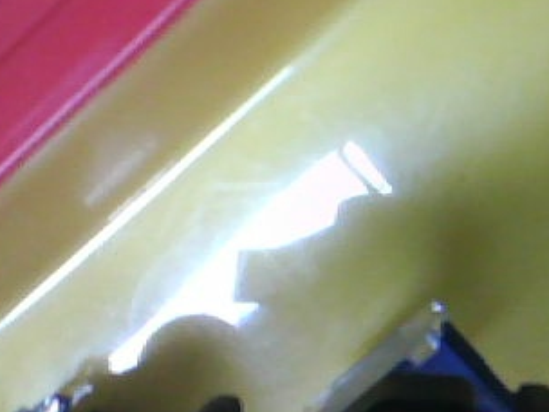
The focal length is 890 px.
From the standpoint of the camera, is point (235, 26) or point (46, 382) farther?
point (46, 382)

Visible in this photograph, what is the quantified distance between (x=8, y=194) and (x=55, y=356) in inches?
1.85

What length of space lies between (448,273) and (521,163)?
26mm

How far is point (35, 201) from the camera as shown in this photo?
6.69 inches

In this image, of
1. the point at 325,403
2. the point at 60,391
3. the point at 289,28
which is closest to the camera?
the point at 325,403

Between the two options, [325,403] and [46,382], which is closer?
[325,403]

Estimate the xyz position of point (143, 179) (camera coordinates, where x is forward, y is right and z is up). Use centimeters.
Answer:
(18.4, -2.6, 0.5)

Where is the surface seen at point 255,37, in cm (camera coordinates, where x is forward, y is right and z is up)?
(16.8, -0.3, 3.1)

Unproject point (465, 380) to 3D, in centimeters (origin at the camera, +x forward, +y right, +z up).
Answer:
(12.1, 2.6, -2.4)

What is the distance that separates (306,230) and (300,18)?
0.137ft

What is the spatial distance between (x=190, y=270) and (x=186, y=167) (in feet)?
0.070

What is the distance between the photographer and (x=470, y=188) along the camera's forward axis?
172 millimetres

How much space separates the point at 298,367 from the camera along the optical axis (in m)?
0.184

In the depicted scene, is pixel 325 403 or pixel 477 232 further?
pixel 477 232

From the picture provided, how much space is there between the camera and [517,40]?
167 millimetres

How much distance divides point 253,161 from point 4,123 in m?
0.047

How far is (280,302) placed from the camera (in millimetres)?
183

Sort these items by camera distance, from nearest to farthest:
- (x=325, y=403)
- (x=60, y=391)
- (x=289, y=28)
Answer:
1. (x=325, y=403)
2. (x=289, y=28)
3. (x=60, y=391)

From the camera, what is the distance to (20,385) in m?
0.198

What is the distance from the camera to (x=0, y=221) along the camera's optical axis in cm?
16.8

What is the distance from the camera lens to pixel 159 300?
0.619 feet

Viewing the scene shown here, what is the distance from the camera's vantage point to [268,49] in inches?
6.82
